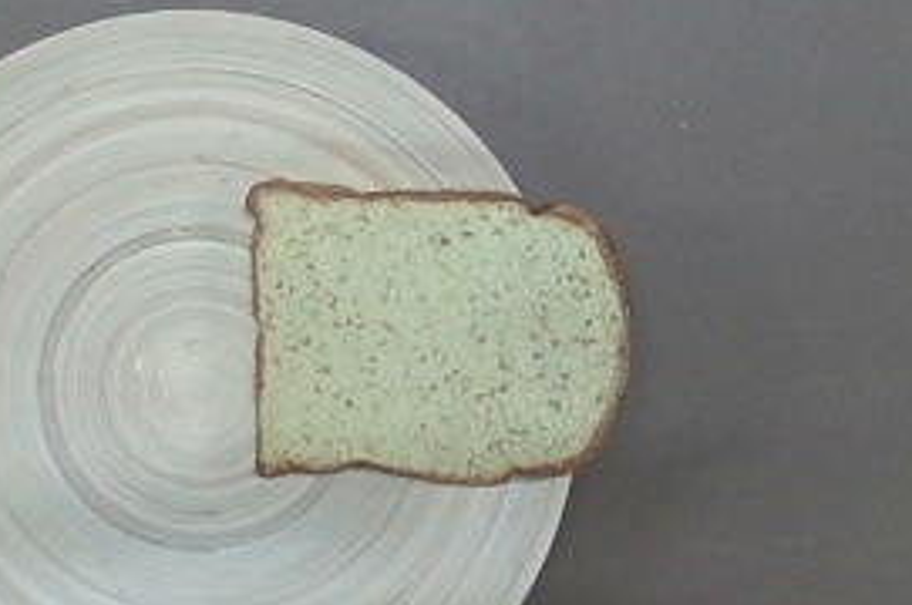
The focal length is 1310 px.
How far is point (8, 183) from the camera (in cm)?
51.2
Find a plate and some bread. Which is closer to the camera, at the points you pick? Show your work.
Plate: at (58, 515), depth ≈ 53.3 cm
Bread: at (439, 331), depth ≈ 48.4 cm
Depths: 48.4 < 53.3
Closer: bread
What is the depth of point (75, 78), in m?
0.499
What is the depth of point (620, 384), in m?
0.467
